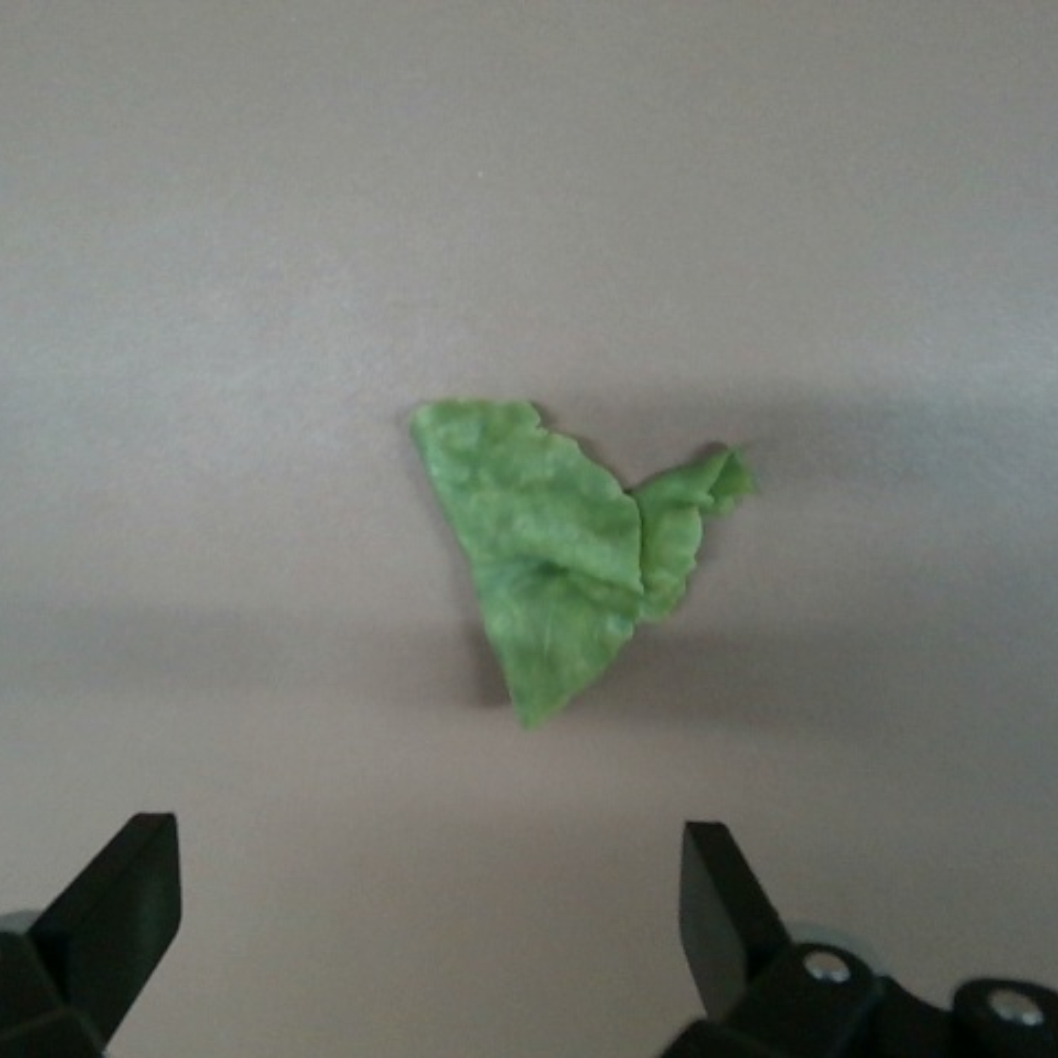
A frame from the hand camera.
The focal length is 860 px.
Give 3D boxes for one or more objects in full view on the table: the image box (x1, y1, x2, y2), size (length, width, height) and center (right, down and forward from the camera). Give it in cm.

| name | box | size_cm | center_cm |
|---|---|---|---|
| green lettuce leaf | [410, 401, 754, 727] | [11.5, 10.4, 1.8] | [2.7, -0.2, 30.0] |

